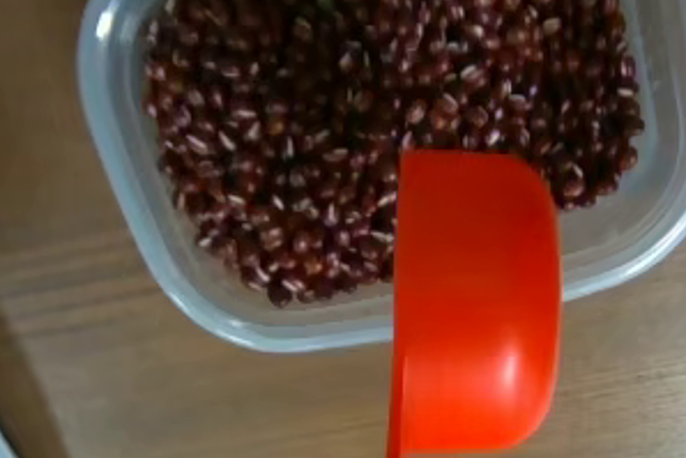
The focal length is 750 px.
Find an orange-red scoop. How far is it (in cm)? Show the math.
Pixel: (475, 360)
Edge pixels: (395, 357), (556, 366)
Span in pixels = √((556 - 395)² + (366 - 357)²) = 161 px
Real span ≈ 2.4 cm
Depth = focal length · real span / span in pixels = 750 · 2.4 / 161 = 11.2 cm
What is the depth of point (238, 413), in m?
0.318
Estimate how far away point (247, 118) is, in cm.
20.8
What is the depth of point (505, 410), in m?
0.111
